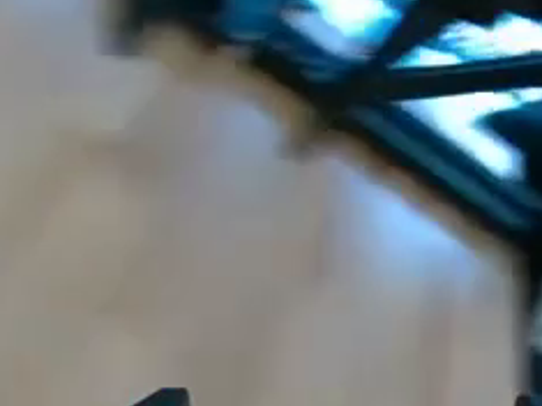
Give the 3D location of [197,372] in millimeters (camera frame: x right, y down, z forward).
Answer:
(-38, 87, 375)

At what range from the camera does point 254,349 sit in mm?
408

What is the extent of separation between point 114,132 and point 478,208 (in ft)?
1.080

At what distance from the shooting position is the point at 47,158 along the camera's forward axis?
0.423 m

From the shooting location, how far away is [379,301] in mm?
503

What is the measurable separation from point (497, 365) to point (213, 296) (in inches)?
9.22

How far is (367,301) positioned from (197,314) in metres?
0.140

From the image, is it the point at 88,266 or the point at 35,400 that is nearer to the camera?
the point at 35,400

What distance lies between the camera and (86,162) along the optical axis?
1.436 feet

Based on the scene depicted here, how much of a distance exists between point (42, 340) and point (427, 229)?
354 millimetres

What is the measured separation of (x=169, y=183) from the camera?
46.7 centimetres

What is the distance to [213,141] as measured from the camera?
1.711 feet

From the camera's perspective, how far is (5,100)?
43.7 cm

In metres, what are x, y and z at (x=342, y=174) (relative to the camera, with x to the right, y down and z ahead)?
(0.056, -0.021, 0.588)

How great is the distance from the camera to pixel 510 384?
1.714 feet

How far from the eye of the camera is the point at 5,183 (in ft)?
1.291

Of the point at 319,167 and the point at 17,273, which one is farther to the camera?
the point at 319,167

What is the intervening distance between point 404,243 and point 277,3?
21.7 cm

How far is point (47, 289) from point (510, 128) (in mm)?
493

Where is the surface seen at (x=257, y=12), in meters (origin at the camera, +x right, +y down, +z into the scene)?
(-0.011, -0.148, 0.611)

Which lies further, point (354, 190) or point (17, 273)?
point (354, 190)

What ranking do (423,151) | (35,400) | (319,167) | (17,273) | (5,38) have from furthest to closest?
(423,151) > (319,167) > (5,38) > (17,273) > (35,400)

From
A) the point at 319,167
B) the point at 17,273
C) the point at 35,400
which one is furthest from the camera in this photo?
the point at 319,167
